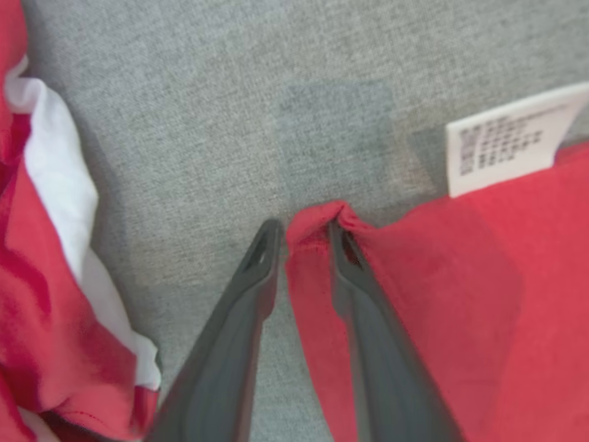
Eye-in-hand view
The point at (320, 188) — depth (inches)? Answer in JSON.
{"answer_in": 3.7}
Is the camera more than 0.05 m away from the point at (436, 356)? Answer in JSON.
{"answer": true}
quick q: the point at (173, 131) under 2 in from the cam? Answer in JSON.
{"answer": false}
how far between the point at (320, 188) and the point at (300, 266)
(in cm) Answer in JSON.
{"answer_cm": 2.7}
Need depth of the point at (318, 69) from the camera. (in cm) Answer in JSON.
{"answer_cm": 8.6}
